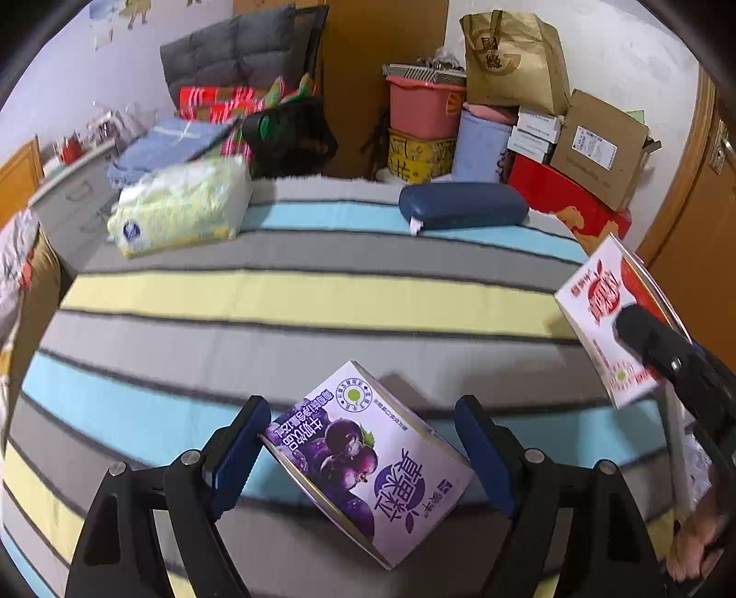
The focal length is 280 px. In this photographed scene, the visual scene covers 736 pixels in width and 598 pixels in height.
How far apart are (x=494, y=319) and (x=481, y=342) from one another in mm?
24

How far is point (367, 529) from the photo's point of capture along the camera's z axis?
76 millimetres

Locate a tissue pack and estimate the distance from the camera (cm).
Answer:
(182, 207), 18.2 cm

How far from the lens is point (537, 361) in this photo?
161 mm

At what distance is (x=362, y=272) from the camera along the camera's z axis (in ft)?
0.655

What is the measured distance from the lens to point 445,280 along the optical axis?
0.200 m

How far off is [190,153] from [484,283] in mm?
572

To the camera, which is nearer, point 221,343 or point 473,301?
point 221,343

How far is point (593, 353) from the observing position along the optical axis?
11.1 cm

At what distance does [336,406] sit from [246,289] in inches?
4.84

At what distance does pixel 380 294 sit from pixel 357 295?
1.5 centimetres

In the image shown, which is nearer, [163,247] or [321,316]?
[321,316]

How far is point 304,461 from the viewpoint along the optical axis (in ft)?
0.293

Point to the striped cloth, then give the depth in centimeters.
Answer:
(285,299), 18.2 centimeters

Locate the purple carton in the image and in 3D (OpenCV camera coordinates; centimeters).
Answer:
(368, 460), at (0.1, 4.8, 9.1)

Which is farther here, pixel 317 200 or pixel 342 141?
pixel 342 141

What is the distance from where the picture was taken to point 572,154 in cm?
49.2

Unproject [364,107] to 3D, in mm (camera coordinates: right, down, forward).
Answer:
(-1, -692, 719)

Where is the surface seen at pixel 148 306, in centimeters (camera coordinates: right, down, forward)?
(-16.6, -1.2, 17.1)

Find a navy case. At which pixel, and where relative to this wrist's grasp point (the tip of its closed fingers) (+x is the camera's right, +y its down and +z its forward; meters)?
[462, 207], offset (0.090, -0.140, 0.102)

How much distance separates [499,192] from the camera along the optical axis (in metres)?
0.252
